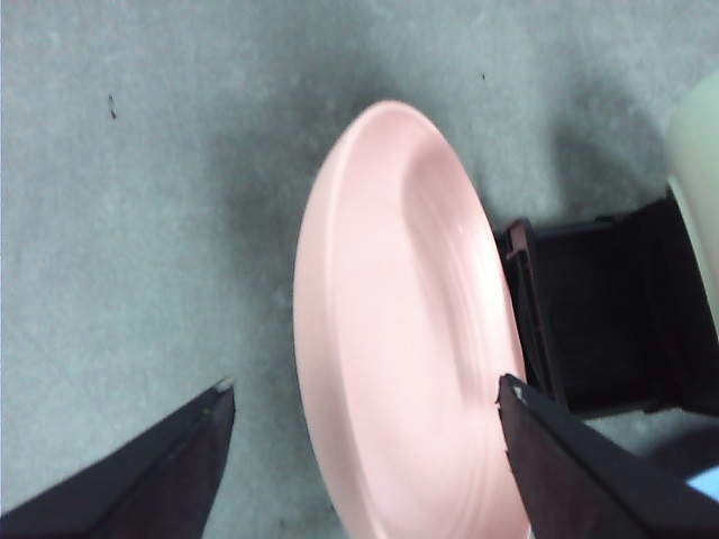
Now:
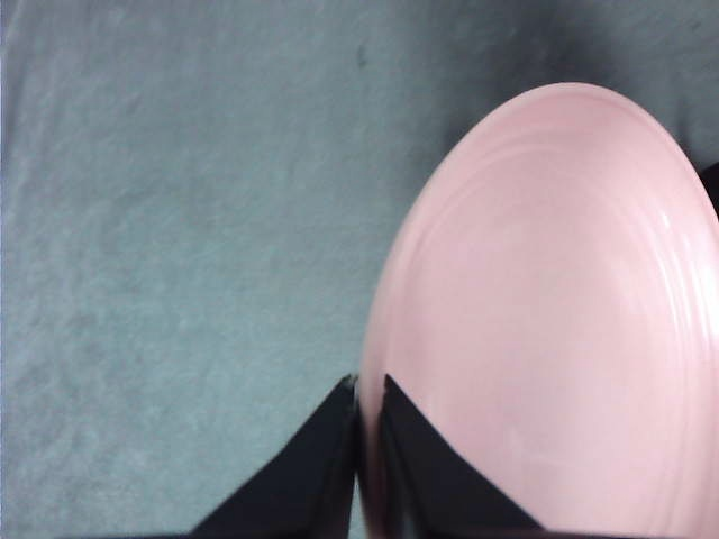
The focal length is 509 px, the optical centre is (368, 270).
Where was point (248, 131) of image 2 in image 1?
out of view
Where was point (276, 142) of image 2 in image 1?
out of view
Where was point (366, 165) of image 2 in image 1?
[128, 239]
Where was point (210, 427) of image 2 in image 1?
out of view
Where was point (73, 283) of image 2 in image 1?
out of view
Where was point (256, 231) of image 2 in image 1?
out of view
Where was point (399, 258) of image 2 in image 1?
moved
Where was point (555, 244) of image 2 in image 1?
[317, 359]
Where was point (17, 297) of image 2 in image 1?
out of view
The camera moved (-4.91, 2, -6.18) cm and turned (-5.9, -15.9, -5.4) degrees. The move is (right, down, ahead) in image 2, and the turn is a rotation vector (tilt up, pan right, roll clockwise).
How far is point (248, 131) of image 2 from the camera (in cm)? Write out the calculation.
Match in image 1: out of view, so can't triangulate
Depth by eye ≈ 40.8 cm
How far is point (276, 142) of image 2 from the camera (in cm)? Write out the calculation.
Match in image 1: out of view, so can't triangulate
Depth by eye ≈ 40.2 cm
